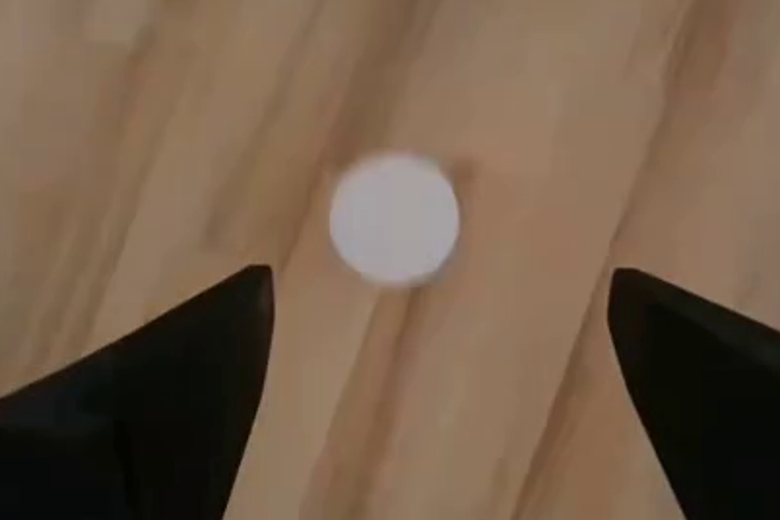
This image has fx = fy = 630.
Is the width of the round white cap at (394, 198) above 2.3 cm?
[A] No
[B] Yes

B

Along the viewing direction, how far away is the round white cap at (394, 198)?
[A] 21.4 cm
[B] 56.0 cm
[C] 34.6 cm

A

